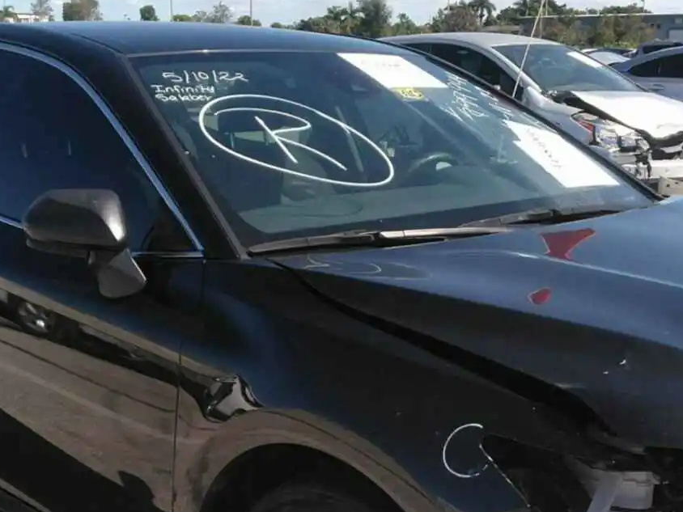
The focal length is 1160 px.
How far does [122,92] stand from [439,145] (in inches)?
37.4

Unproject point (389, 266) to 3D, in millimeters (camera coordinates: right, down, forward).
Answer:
(110, 25, 2633)

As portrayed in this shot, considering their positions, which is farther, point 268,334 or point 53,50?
point 53,50

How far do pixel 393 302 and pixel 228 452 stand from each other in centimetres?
51

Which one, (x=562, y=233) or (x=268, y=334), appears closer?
(x=268, y=334)

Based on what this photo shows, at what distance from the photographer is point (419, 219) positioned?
305 cm

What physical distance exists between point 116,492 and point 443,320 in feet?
3.57

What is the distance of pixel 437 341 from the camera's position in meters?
2.30

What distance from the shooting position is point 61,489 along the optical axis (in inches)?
123

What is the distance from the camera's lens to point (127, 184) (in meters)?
2.99

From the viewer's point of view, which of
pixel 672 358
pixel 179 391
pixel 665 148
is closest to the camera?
pixel 672 358

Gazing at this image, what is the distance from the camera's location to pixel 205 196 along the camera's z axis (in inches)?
112

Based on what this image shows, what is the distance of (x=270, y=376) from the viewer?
247cm

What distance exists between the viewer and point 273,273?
262 centimetres

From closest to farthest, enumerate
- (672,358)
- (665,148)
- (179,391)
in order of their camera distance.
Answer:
(672,358), (179,391), (665,148)

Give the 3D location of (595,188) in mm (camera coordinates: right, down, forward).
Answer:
(776, -207, 3533)

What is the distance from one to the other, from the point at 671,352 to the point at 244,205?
116 centimetres

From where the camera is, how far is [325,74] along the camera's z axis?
3.60 m

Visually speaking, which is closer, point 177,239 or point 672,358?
point 672,358

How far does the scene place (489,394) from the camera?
7.11ft

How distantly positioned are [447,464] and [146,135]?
133 centimetres

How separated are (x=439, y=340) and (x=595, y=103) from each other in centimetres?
932

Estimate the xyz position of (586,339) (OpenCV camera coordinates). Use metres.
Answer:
(0.48, 0.16, 2.23)
